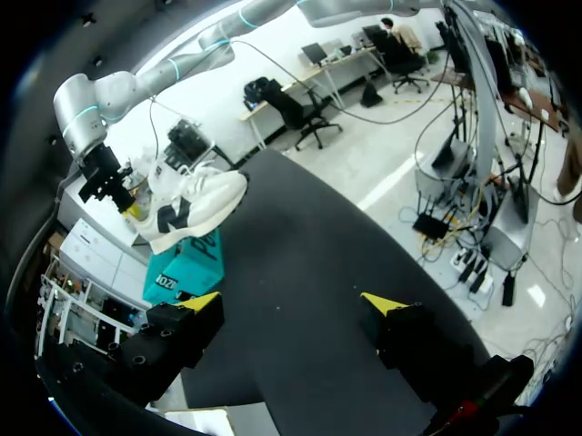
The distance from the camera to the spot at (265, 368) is 31 centimeters.
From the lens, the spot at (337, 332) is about 29 centimeters away.
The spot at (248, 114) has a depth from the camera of 235 centimeters.
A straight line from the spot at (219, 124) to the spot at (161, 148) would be 107 centimeters long.
